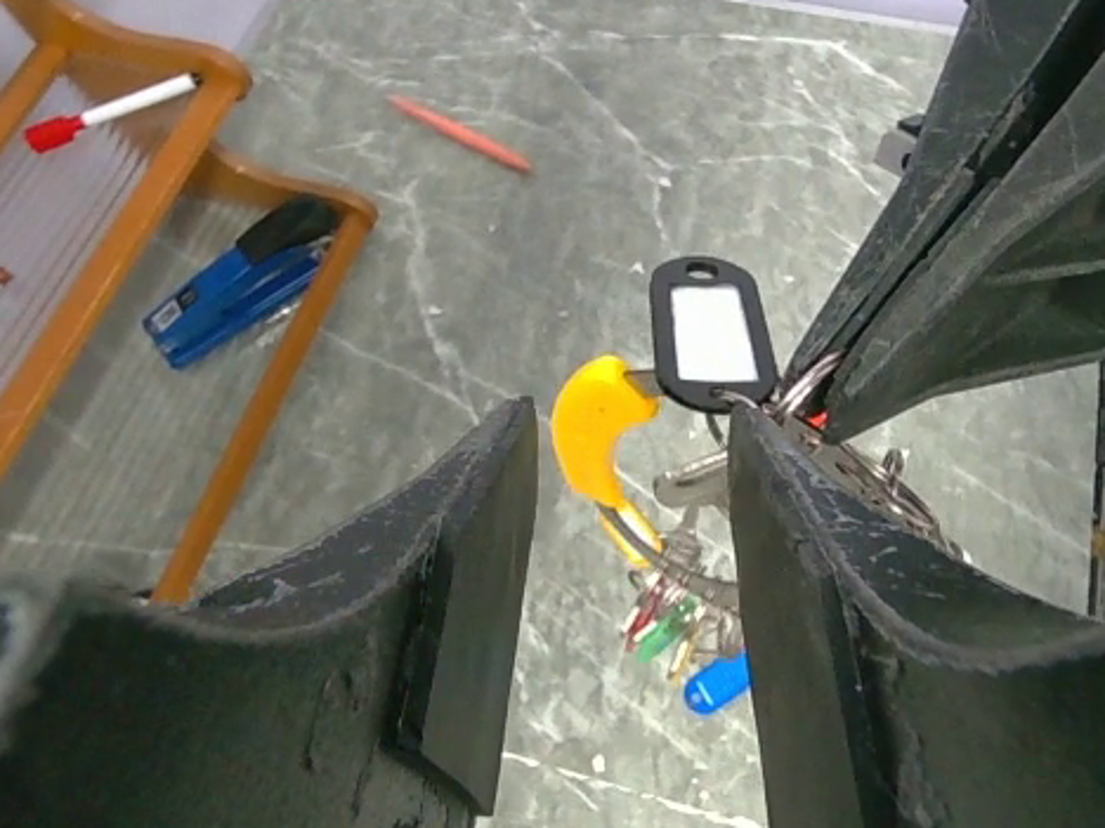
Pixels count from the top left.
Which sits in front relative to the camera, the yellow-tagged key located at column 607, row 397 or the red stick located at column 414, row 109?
yellow-tagged key
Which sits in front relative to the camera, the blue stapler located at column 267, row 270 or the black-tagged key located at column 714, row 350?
black-tagged key
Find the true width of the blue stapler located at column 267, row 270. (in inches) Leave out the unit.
2.1
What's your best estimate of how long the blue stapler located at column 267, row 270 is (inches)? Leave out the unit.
5.9
